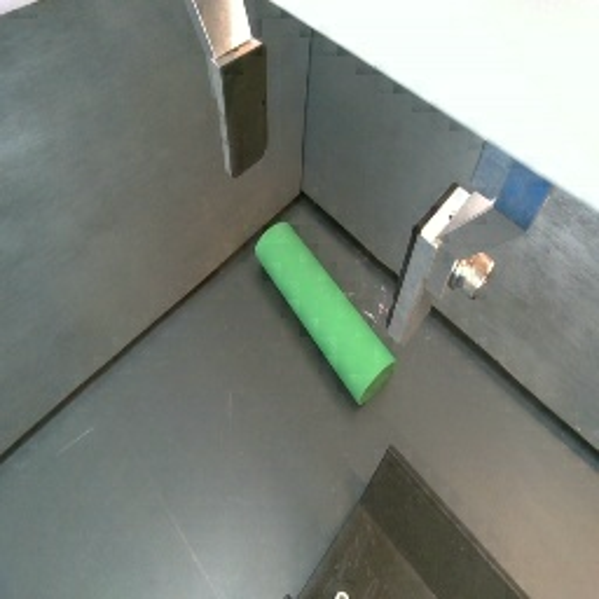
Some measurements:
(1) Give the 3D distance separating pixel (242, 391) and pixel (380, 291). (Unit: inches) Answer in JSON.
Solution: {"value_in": 6.0}
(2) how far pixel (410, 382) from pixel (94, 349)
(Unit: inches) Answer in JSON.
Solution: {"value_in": 10.6}
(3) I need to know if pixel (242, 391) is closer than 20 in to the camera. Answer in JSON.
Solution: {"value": true}
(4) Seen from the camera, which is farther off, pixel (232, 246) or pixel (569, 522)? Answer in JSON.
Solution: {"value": "pixel (232, 246)"}
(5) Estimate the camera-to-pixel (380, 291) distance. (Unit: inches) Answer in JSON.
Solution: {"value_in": 14.1}
